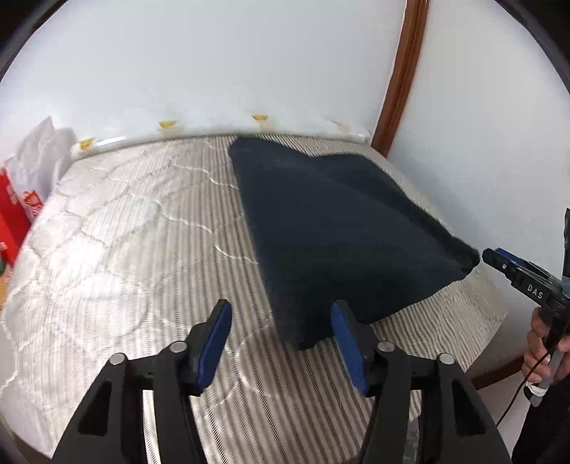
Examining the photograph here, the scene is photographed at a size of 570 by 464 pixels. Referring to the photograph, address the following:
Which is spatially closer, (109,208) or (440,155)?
(109,208)

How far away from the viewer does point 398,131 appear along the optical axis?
0.641 meters

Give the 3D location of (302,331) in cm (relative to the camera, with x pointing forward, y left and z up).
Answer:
(17.9, -1.6, -8.8)

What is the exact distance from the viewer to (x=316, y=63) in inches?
19.04

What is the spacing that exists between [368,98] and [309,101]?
0.221 metres

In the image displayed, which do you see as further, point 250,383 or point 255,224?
point 255,224

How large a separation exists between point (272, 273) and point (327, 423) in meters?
0.156

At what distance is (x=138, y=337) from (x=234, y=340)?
0.312ft

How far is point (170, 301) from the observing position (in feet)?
0.617

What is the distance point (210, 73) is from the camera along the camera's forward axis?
0.423 m

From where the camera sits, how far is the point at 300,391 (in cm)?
15.0

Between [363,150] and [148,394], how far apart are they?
0.720m

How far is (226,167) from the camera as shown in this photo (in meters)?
0.385

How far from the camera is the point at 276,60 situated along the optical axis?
451 millimetres

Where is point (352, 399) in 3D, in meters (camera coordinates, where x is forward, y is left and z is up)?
(0.146, -0.062, -0.149)

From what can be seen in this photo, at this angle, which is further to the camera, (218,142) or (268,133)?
(268,133)

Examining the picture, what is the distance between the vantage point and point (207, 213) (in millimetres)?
288

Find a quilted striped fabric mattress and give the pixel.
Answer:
[135, 228]

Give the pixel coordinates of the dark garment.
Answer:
[342, 243]
